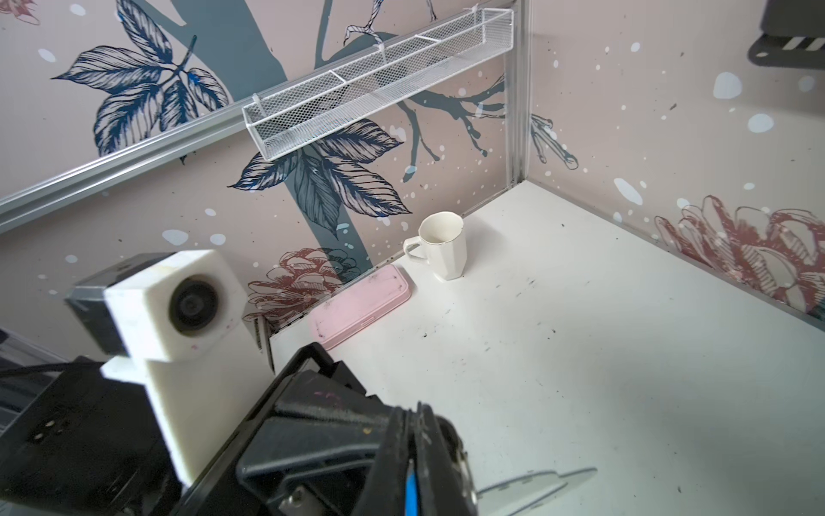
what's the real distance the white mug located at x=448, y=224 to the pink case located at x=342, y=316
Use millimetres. 262
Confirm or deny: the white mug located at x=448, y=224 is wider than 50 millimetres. yep
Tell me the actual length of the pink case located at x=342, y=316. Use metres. 0.200
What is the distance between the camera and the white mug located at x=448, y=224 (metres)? 0.553
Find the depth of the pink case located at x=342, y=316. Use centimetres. 56.0
